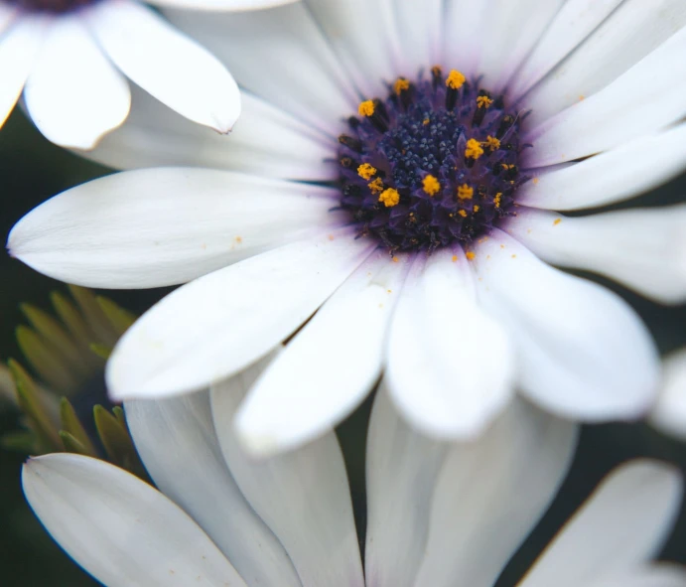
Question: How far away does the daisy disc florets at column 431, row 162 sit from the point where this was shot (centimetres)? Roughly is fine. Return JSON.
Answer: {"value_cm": 10}

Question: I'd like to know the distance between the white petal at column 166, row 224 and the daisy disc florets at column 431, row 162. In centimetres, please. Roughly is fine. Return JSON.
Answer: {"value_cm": 2}

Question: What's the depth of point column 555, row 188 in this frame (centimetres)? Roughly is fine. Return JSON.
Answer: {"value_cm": 9}

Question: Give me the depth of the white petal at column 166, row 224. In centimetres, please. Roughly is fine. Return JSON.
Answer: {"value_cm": 9}

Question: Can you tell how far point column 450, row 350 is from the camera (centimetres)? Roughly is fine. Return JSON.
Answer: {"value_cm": 8}

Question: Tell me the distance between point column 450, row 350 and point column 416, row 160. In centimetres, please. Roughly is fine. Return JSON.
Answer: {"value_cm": 2}

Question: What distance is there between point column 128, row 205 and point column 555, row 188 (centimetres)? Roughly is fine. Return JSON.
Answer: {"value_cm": 3}

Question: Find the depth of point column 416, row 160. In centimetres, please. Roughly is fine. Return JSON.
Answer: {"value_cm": 10}

